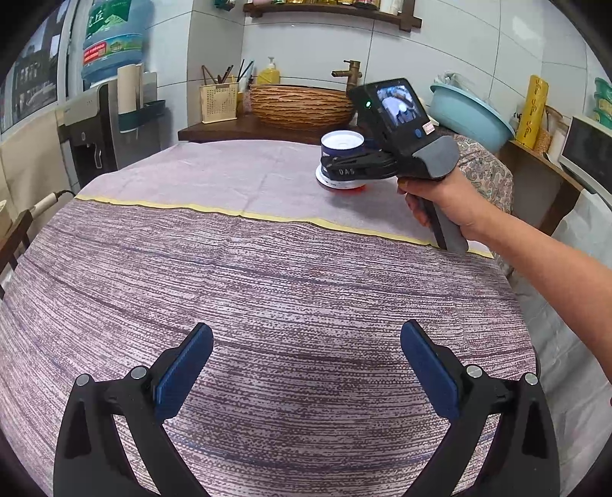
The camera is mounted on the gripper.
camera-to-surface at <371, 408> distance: 13.5 cm.
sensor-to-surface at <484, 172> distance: 50.8 cm.
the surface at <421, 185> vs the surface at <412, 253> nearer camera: The surface at <421, 185>.
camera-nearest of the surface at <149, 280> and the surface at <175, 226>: The surface at <149, 280>.
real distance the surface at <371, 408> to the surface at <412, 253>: 18.7 cm.
